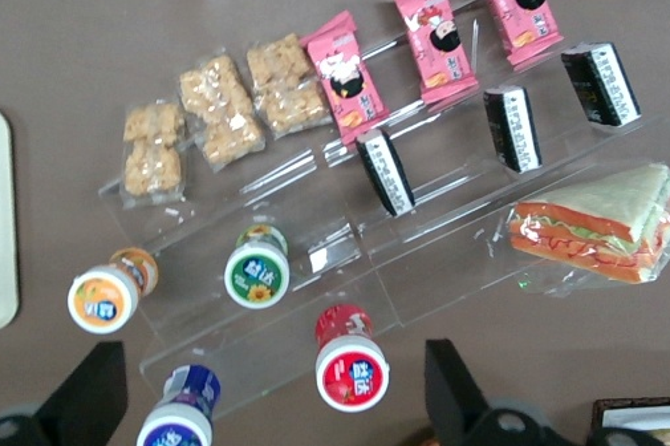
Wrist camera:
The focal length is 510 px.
**Question:** Is the sandwich at (614, 224) located on the left relative to the gripper in this image?
**Answer:** No

**Question:** Ignoring left-right and up-down, how far ahead of the fingers along the gripper's pointing direction is the sandwich at (614, 224) in meters?
**Answer:** About 0.202 m

